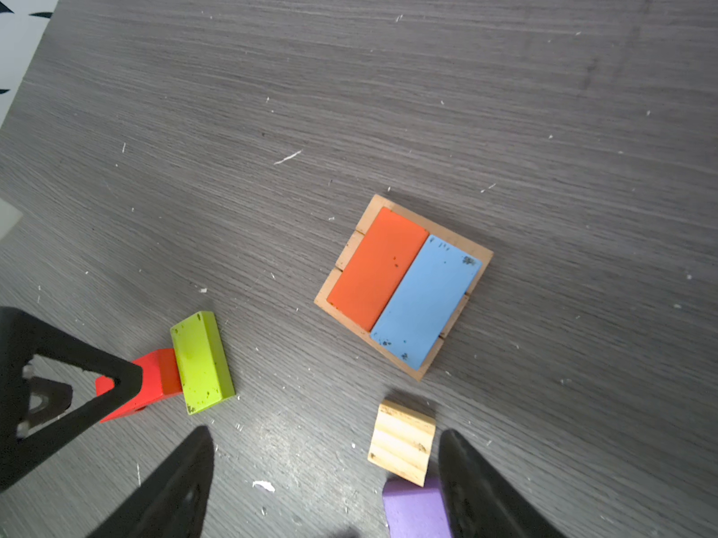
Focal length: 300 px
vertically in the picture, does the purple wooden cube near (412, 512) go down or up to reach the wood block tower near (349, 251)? Up.
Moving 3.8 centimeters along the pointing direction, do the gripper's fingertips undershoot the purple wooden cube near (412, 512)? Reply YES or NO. NO.
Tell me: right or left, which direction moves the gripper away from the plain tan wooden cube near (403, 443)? Left.
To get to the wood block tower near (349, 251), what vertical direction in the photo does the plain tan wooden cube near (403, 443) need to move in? Up.
